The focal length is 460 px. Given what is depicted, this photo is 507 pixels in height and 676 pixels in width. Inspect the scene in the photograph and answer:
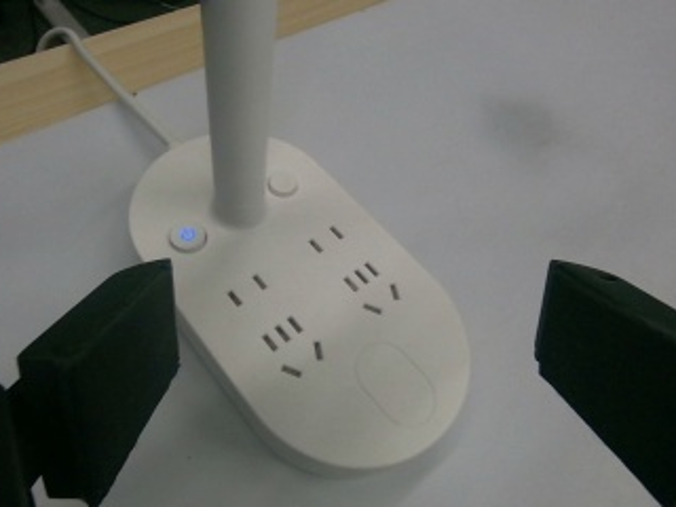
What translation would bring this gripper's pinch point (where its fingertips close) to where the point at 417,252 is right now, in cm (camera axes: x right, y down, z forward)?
(3.9, -0.8, 13.9)

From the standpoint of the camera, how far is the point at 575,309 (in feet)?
0.291

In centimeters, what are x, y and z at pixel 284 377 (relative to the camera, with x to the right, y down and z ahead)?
(-2.1, 4.7, 17.4)

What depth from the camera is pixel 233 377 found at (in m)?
0.170

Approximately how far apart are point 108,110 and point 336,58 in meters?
0.160

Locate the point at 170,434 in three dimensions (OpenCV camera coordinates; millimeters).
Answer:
(-69, 74, 184)

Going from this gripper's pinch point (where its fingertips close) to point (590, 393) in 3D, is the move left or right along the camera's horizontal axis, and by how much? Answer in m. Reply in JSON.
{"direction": "right", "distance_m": 0.042}

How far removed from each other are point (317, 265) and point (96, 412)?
0.456 feet

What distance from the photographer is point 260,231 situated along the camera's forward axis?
0.206 m

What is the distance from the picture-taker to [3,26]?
1.249 m

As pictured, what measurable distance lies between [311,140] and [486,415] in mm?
181

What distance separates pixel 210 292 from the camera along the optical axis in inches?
7.32

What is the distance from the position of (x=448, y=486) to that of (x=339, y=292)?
9.3 cm

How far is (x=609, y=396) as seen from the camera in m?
0.082

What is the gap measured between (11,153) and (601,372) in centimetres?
28.5

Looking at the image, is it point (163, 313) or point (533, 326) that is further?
point (533, 326)

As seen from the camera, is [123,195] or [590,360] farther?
[123,195]

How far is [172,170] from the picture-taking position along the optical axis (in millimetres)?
215

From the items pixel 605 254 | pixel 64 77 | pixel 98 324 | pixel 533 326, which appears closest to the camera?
pixel 98 324

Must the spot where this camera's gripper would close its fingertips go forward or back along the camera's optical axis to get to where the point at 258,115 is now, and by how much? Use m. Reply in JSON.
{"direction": "forward", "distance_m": 0.042}

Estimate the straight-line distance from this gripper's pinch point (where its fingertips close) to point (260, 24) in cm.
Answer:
7.8

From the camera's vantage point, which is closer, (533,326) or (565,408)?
(565,408)

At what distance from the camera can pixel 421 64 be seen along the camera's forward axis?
0.341 meters

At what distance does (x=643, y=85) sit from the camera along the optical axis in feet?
1.226

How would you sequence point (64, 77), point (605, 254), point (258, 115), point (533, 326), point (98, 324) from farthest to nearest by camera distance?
point (64, 77) > point (605, 254) > point (533, 326) > point (258, 115) > point (98, 324)

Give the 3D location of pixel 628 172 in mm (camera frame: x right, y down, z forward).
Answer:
(195, -55, 317)

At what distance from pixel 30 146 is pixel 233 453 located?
7.84 inches
